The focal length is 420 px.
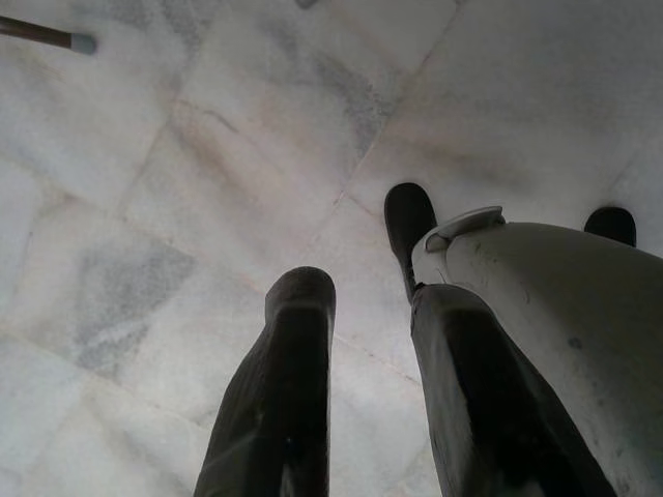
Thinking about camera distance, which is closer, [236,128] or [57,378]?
[236,128]

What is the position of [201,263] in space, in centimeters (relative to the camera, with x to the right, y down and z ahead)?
(-20.9, 2.5, 65.4)

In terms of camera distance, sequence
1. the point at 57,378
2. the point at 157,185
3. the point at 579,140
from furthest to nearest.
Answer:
the point at 57,378
the point at 157,185
the point at 579,140

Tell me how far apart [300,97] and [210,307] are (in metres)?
0.35

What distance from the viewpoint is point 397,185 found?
0.61 m

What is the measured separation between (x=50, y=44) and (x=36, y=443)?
2.125 ft

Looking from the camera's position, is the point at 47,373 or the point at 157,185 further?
the point at 47,373

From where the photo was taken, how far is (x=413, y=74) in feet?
1.93

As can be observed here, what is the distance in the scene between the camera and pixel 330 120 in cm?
60.7

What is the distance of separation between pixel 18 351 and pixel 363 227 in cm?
61.2

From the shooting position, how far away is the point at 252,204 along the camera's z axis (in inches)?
24.99

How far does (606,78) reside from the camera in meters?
0.57

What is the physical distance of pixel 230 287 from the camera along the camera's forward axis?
65.6 centimetres

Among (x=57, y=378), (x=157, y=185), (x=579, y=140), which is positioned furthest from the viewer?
(x=57, y=378)

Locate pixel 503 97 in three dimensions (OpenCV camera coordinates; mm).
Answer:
(235, -209, 584)

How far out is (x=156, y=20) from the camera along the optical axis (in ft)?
1.98

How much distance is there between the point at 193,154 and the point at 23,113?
273 mm

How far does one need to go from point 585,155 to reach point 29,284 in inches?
34.50

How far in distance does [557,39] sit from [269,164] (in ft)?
1.42

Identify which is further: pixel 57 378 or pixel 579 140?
pixel 57 378

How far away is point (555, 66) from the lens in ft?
1.88

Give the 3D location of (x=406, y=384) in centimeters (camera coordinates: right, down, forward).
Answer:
(11.1, 21.5, 65.6)

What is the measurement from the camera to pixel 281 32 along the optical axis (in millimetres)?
595
